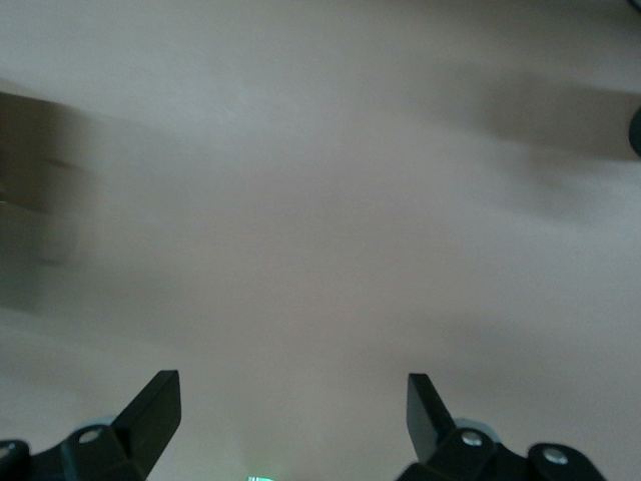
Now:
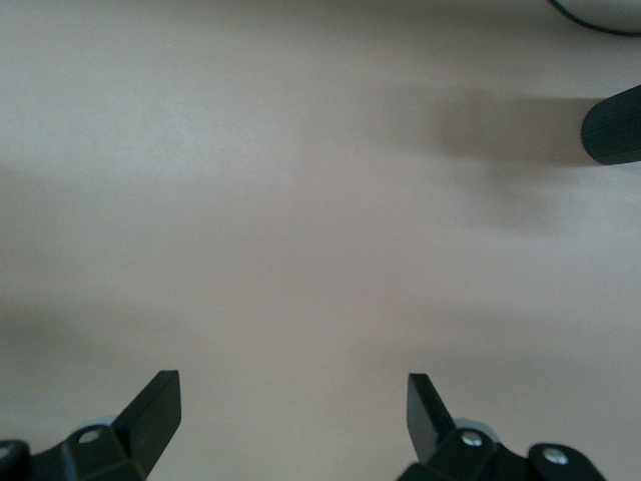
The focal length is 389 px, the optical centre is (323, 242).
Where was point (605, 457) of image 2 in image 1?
[605, 443]
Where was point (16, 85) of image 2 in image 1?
[82, 23]
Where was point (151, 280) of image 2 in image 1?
[192, 226]
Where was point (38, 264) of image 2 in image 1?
[87, 199]
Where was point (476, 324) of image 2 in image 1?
[499, 303]
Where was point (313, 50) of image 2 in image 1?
[375, 18]
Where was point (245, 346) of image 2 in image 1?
[275, 299]
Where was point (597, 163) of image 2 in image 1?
[638, 159]
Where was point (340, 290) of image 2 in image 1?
[372, 255]
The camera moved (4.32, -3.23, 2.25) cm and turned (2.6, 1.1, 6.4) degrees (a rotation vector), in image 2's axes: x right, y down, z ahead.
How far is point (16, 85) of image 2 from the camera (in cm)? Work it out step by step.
Same point in image 1: (82, 23)
Lens distortion: small
Without the rotation = (82, 23) rotated by (-2.6, -1.1, -6.4) degrees = (55, 71)
Parallax in x = 55 - 16 = 39 px
Pixels from centre = 55 - 323 = -268 px
Depth = (focal length · move right - pixels from centre · move ahead) / parallax = (389 · 4.32 - (-268) · 2.25) / 39 = (1680.48 - (-603)) / 39 = 2283.48 / 39 = 58.6 cm
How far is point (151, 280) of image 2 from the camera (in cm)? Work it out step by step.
Same point in image 1: (192, 226)
Lens distortion: small
Without the rotation = (192, 226) rotated by (-2.6, -1.1, -6.4) degrees = (184, 259)
Parallax in x = 184 - 151 = 33 px
Pixels from centre = 184 - 323 = -139 px
Depth = (focal length · move right - pixels from centre · move ahead) / parallax = (389 · 4.32 - (-139) · 2.25) / 33 = (1680.48 - (-312.75)) / 33 = 1993.23 / 33 = 60.4 cm
